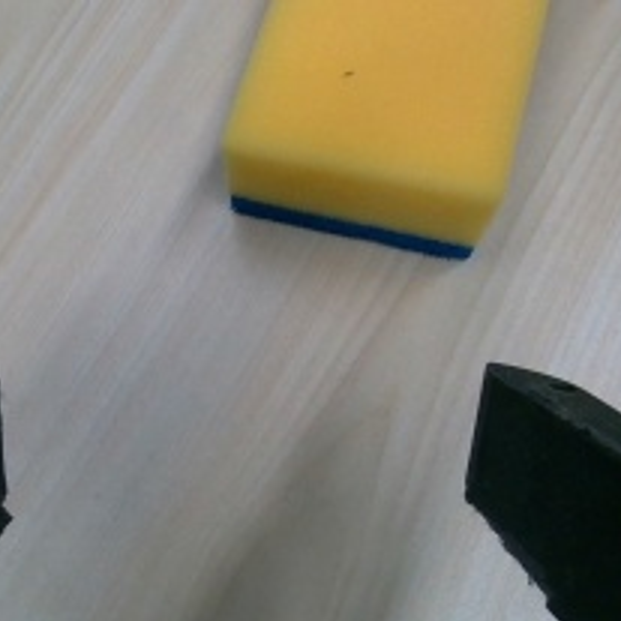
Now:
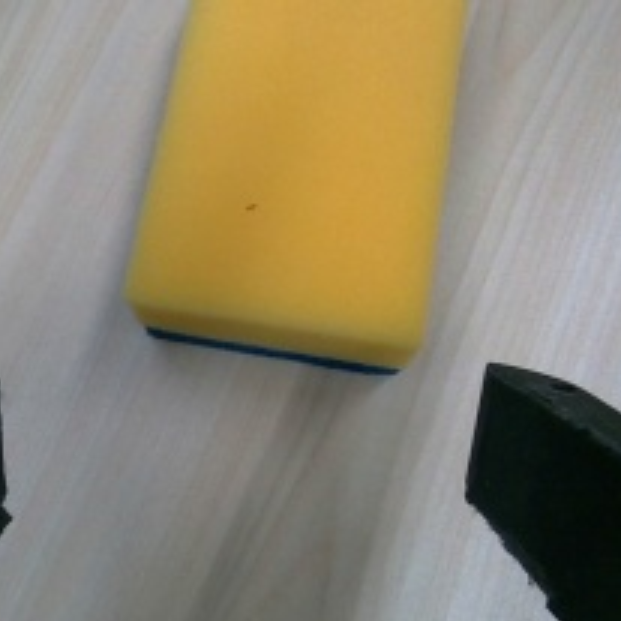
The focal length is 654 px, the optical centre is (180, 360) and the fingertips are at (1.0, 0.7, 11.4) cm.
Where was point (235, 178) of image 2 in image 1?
[335, 48]
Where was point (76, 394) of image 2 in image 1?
[158, 259]
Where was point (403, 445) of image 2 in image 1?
[469, 325]
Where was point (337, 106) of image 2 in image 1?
out of view
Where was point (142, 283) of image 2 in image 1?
[238, 134]
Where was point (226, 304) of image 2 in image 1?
[317, 155]
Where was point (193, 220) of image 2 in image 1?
[292, 82]
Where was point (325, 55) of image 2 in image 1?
out of view
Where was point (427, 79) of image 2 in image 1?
out of view
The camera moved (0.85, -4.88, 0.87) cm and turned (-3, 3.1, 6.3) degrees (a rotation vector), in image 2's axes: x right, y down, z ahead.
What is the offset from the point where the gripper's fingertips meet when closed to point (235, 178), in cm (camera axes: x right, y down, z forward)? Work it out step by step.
Same point in image 1: (335, 48)
Lens distortion: small
With the camera's turn undone = (335, 48) rotated by (3, -3.1, -6.3) degrees = (264, -5)
Disparity in y = -5 - 178 = -183 px
Pixels from centre = -5 - 360 = -365 px
Depth = (focal length * move down - pixels from centre * move ahead) / disparity = (654 * (-4.88) - (-365) * 0.87) / (-183) = (-3191.52 - (-317.55)) / (-183) = -2873.97 / (-183) = 15.7 cm
Right of the camera = (x - centre x) * depth / focal length = (235 - 180) * 15.7 / 654 = 1.3 cm
Down from the camera = (y - centre y) * depth / focal length = (178 - 360) * 15.7 / 654 = -4.4 cm
Offset = (right, down, depth) - fingertips = (1.3, -4.4, 15.7) - (1.0, 0.7, 11.4) = (0.3, -5.1, 4.3) cm
Would the fingertips close on that exact spot? no
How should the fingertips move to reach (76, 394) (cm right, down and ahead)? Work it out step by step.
Same point in image 1: (158, 259)
Lens distortion: small
With the camera's turn undone = (158, 259) rotated by (3, -3.1, -6.3) degrees = (109, 228)
Disparity in y = 228 - 394 = -166 px
Pixels from centre = 228 - 360 = -132 px
Depth = (focal length * move down - pixels from centre * move ahead) / disparity = (654 * (-4.88) - (-132) * 0.87) / (-166) = (-3191.52 - (-114.84)) / (-166) = -3076.68 / (-166) = 18.5 cm
Right of the camera = (x - centre x) * depth / focal length = (76 - 180) * 18.5 / 654 = -2.9 cm
Down from the camera = (y - centre y) * depth / focal length = (394 - 360) * 18.5 / 654 = 1.0 cm
Offset = (right, down, depth) - fingertips = (-2.9, 1.0, 18.5) - (1.0, 0.7, 11.4) = (-3.9, 0.3, 7.1) cm
Would the fingertips close on that exact spot? no
